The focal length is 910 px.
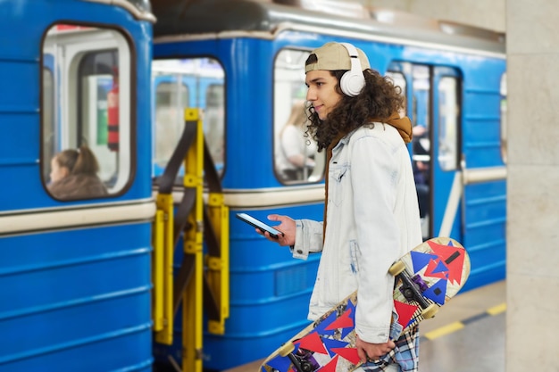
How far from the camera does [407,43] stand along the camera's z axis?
7.09 metres

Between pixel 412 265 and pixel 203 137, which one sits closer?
pixel 412 265

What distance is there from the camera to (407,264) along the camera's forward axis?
2.64 metres

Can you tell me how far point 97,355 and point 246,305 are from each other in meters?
1.33

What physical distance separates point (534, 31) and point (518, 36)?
77 millimetres

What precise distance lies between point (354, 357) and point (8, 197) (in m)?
2.04

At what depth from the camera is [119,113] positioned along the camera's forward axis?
473 centimetres

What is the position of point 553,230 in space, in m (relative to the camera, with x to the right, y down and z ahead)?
(1.33, 0.22, 4.40)

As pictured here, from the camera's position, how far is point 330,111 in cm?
282

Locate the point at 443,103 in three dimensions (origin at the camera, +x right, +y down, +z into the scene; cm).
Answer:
(144, -72, 799)

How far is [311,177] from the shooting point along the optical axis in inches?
244

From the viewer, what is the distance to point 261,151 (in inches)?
222

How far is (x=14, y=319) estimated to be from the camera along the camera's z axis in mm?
4117

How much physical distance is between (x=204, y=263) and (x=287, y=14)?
5.48ft

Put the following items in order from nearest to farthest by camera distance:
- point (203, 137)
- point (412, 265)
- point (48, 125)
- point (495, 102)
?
point (412, 265) → point (48, 125) → point (203, 137) → point (495, 102)

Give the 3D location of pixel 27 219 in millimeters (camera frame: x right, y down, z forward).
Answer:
(-1148, 150, 4125)

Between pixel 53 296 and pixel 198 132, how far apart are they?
1399 mm

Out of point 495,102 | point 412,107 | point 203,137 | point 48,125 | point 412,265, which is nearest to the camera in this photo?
point 412,265

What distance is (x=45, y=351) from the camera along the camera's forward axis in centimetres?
425

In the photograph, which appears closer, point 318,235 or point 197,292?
point 318,235

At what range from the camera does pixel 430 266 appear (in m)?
2.68

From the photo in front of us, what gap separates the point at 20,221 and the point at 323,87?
188cm
